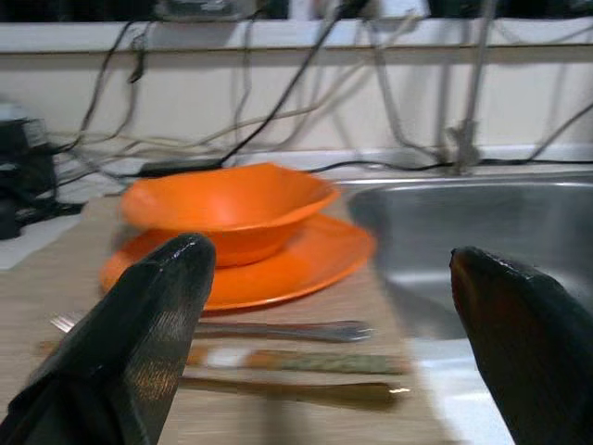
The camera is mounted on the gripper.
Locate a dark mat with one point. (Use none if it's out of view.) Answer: none
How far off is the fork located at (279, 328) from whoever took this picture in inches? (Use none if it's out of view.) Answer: 9.6 inches
